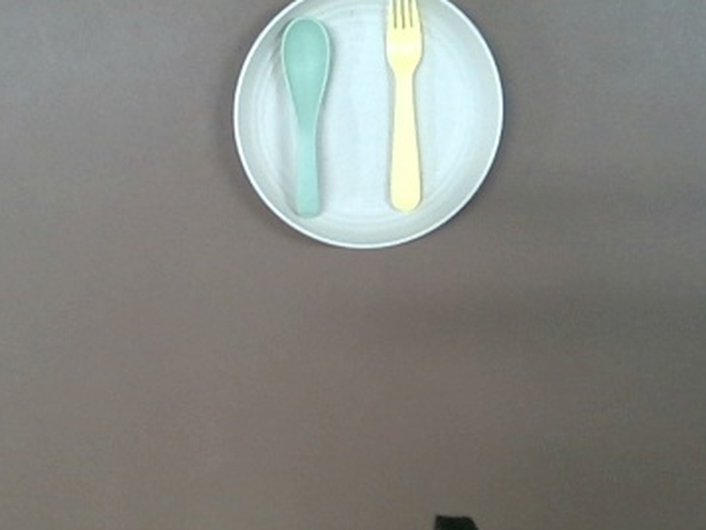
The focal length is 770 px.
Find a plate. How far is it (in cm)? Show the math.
Location: (369, 201)
Endpoints: (233, 113), (503, 113)
Apparent span = 503 − 233 = 270 px
Actual span ≈ 20.3 cm
Distance from the camera = focal length × actual span / apparent span = 770 × 20.3 / 270 = 57.9 cm
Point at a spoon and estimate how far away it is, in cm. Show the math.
Location: (306, 115)
Endpoints: (306, 18), (306, 215)
Apparent span = 215 − 18 = 197 px
Actual span ≈ 14.8 cm
Distance from the camera = focal length × actual span / apparent span = 770 × 14.8 / 197 = 57.8 cm
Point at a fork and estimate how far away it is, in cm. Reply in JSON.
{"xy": [405, 107], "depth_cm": 58.3}
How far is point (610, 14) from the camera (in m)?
0.568
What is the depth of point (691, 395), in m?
0.626
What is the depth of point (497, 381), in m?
0.633
